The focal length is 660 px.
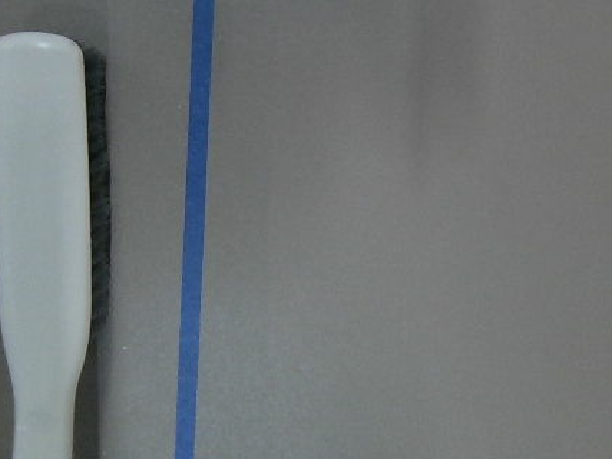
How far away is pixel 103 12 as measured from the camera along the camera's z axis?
314mm

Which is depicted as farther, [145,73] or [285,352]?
[285,352]

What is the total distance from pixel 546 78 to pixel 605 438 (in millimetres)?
198

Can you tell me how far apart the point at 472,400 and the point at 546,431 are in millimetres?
46

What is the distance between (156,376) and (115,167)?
108 millimetres

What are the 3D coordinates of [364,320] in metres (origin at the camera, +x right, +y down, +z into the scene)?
(0.030, 0.047, 0.345)

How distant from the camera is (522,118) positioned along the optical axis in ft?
1.106

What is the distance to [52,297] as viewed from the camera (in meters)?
0.294

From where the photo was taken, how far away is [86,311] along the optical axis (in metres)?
0.304

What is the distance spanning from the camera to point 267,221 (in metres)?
0.334

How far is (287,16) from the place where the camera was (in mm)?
321

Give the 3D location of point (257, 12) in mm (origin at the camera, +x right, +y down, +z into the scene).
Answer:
(-24, -106, 319)

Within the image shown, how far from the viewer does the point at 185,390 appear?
0.343 metres

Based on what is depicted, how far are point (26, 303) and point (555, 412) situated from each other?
274 millimetres

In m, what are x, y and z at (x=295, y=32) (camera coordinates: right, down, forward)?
(-0.005, -0.097, 0.322)

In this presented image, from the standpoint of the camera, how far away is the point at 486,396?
14.03 inches

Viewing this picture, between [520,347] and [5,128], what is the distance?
27.4 centimetres

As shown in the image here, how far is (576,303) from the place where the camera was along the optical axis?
1.159ft

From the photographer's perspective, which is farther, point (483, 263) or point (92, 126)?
point (483, 263)

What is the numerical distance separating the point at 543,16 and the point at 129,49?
20.7 centimetres
